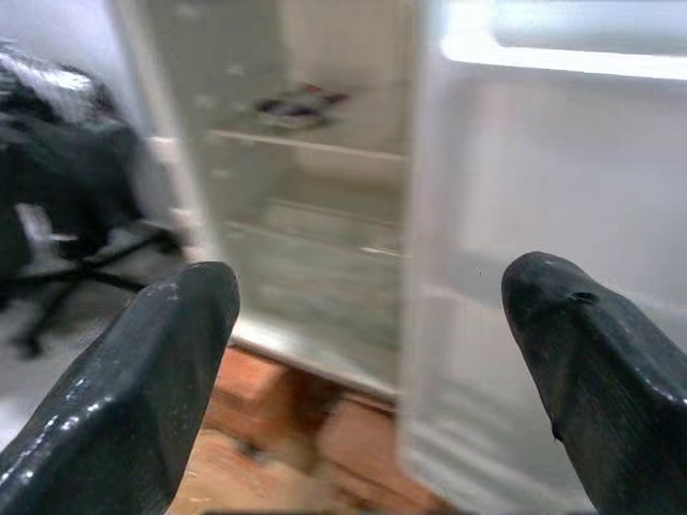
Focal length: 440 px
[request] depth of the spot at pixel x=425, y=212
Give it in meters. Just the number.
[reply] 0.389
[request] What depth does the camera see the spot at pixel x=449, y=29 at? Give it in meters. Just the number.
[reply] 0.299
[request] Which one's further back, the spot at pixel x=79, y=239 or the spot at pixel x=339, y=55?
[reply] spot at pixel x=79, y=239
[request] Depth reading at the spot at pixel x=522, y=77? Give it in meters. Just the number.
[reply] 0.292
[request] Which of the spot at pixel x=327, y=111 or the spot at pixel x=38, y=70 is the shorter distance from the camera?
[reply] spot at pixel x=327, y=111
[request] Between the spot at pixel x=79, y=239 and the spot at pixel x=522, y=77, what's the distance? Give it in meters. Just the number.
[reply] 1.015
[request] Estimate the real-world distance between the spot at pixel x=425, y=212 and the spot at pixel x=38, y=70. Give it in meters. Just the number.
[reply] 1.193
